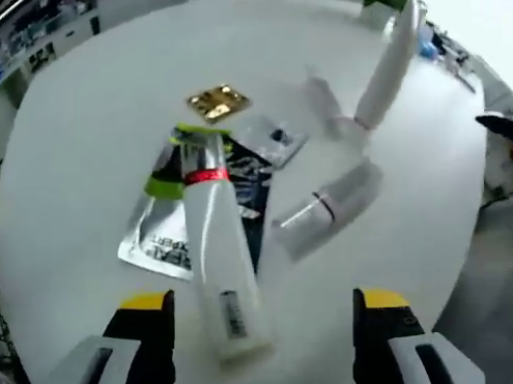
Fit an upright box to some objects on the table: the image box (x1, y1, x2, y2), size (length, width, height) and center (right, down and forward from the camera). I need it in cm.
1. clear plastic bottle: [273, 158, 382, 260]; [11.2, 3.6, 2.9]; [6.7, 1.4, 18.0] cm

